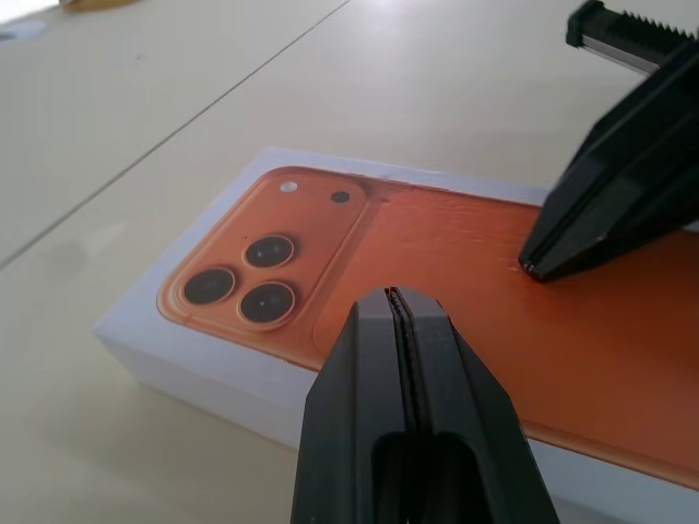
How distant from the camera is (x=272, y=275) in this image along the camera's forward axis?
122mm

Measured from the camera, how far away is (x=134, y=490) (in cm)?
10.9

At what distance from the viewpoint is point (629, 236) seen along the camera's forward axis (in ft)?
0.34

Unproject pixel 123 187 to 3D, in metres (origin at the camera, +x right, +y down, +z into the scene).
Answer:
(-0.115, -0.040, 0.216)

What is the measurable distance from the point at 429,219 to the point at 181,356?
0.08m

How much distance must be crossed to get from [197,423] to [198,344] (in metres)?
0.03

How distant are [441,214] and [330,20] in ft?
1.05

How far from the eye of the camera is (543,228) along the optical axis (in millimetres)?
113

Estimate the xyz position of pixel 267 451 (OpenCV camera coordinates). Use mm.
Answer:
(-22, 50, 114)

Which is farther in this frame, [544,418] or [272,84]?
[272,84]

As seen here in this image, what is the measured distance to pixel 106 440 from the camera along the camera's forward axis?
0.394 ft

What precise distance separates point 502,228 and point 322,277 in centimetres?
5.5

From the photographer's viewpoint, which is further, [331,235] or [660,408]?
[331,235]

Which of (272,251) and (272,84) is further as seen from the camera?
(272,84)

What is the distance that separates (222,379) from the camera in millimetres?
101

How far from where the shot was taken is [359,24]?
36.4cm

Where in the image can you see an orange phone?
(459, 328)

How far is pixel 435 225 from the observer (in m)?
0.13
